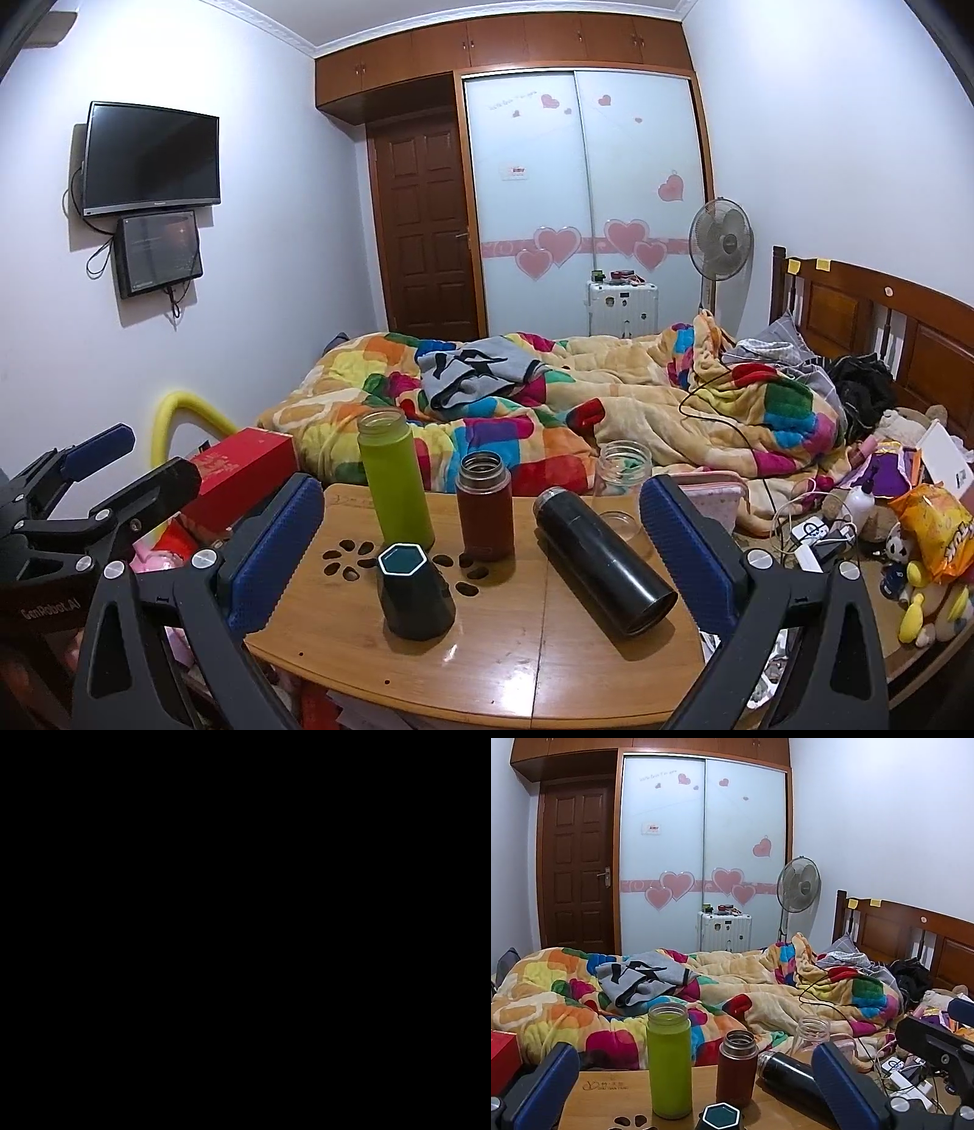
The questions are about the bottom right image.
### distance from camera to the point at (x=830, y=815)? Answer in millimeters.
1977 millimeters

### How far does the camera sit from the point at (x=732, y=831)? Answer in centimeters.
239.0 centimeters

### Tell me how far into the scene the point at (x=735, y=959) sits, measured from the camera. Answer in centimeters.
137.7 centimeters

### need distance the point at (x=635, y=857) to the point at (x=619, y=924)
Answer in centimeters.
58.1 centimeters

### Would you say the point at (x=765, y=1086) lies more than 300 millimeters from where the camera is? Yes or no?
Yes

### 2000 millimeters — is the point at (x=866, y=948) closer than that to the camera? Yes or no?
Yes

